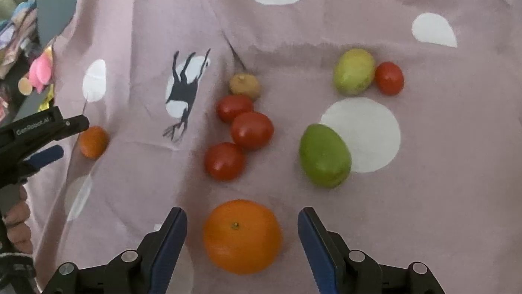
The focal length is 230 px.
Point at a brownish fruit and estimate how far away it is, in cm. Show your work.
Pixel: (245, 85)
Edge pixels: (229, 80), (261, 90)
Span in pixels = √((261 - 229)² + (90 - 80)²) = 34 px
Actual span ≈ 3.0 cm
Distance = focal length × actual span / span in pixels = 230 × 3.0 / 34 = 20.3 cm
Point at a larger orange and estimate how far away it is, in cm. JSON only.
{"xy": [243, 236], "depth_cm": 10.9}
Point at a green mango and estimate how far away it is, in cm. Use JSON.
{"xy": [323, 155], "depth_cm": 13.2}
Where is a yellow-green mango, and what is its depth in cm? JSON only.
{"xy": [353, 71], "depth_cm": 16.0}
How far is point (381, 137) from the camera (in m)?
0.150
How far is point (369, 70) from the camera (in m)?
0.157
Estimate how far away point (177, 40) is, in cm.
23.8
